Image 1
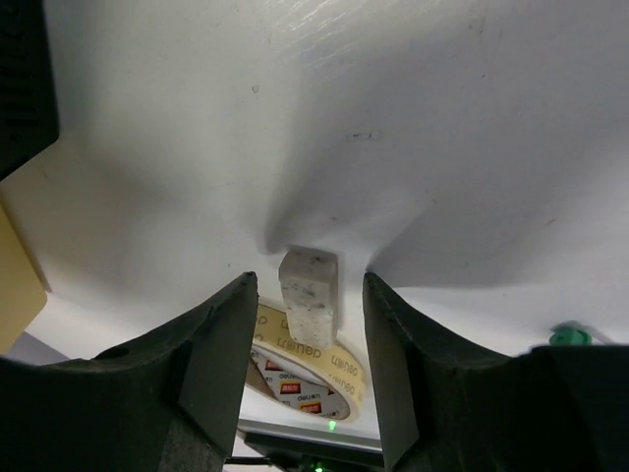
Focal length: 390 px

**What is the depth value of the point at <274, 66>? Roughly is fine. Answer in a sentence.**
The point at <274, 66> appears at a camera distance of 10 centimeters.

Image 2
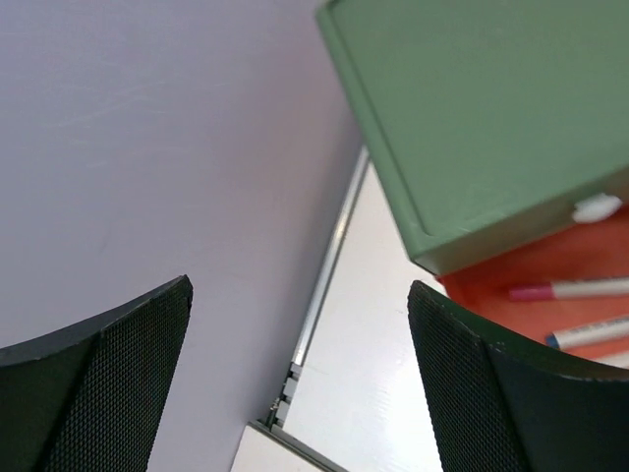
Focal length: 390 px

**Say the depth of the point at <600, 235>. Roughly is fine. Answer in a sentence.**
Judging by eye, the point at <600, 235> is 28 centimeters from the camera.

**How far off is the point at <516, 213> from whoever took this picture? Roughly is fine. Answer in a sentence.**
From the viewpoint of this photo, the point at <516, 213> is 19 centimeters away.

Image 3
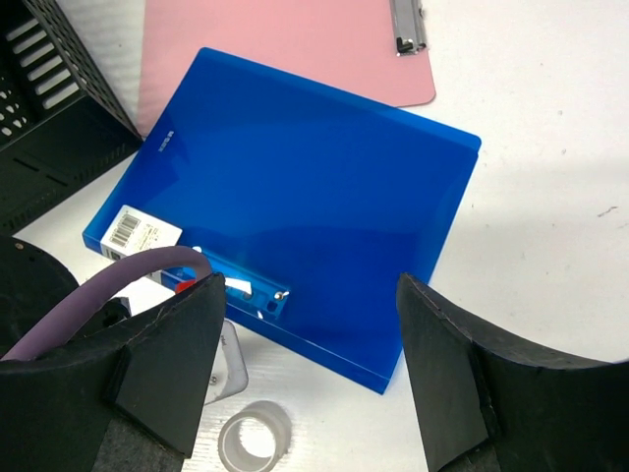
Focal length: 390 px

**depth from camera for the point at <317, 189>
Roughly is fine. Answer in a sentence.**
From where the picture was taken, the point at <317, 189> is about 36 centimeters away.

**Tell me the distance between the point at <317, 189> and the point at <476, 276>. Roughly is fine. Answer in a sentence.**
The direct distance between the point at <317, 189> and the point at <476, 276> works out to 16 centimeters.

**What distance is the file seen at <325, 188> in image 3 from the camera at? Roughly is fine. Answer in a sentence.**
Relative to the camera, the file seen at <325, 188> in image 3 sits at a depth of 36 centimeters.

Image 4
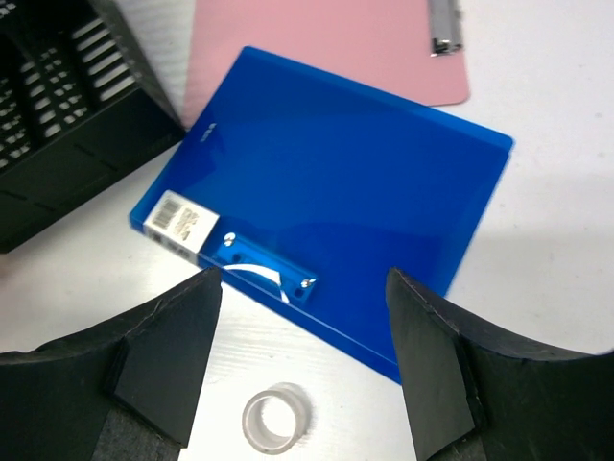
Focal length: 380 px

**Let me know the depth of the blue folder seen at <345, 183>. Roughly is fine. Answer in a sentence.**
The camera is separated from the blue folder seen at <345, 183> by 37 centimeters.

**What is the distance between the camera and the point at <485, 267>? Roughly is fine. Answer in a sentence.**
The distance between the lens and the point at <485, 267> is 33 centimeters.

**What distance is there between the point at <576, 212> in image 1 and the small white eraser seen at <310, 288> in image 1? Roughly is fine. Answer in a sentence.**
The real-world distance between the point at <576, 212> in image 1 and the small white eraser seen at <310, 288> in image 1 is approximately 9 centimeters.

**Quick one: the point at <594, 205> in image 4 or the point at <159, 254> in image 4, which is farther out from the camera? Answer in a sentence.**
Between the point at <159, 254> in image 4 and the point at <594, 205> in image 4, the more distant from the lens is the point at <159, 254> in image 4.

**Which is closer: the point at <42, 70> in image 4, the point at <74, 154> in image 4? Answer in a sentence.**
Of the point at <42, 70> in image 4 and the point at <74, 154> in image 4, the lower depth value goes to the point at <74, 154> in image 4.

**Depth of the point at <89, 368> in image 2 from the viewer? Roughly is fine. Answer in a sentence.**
The point at <89, 368> in image 2 lies at roughly 8 centimeters from the camera.

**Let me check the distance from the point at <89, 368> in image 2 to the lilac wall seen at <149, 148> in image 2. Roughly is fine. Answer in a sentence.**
The point at <89, 368> in image 2 and the lilac wall seen at <149, 148> in image 2 sit about 23 centimeters from each other.

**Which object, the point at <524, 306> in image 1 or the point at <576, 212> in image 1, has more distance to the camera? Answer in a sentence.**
Of the point at <524, 306> in image 1 and the point at <576, 212> in image 1, the more distant from the viewpoint is the point at <524, 306> in image 1.

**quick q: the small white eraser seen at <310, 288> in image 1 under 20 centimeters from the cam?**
yes

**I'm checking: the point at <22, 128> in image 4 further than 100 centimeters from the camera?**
no

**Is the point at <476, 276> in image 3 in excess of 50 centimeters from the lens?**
no

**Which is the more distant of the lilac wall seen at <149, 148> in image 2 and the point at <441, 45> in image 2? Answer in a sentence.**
Of the lilac wall seen at <149, 148> in image 2 and the point at <441, 45> in image 2, the more remote from the camera is the lilac wall seen at <149, 148> in image 2.

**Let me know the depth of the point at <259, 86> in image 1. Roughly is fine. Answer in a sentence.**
The point at <259, 86> in image 1 sits 10 centimeters from the camera.

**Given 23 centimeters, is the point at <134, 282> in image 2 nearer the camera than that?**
no

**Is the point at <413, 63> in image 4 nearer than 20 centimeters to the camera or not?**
no

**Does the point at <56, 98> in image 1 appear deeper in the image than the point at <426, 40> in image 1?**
yes

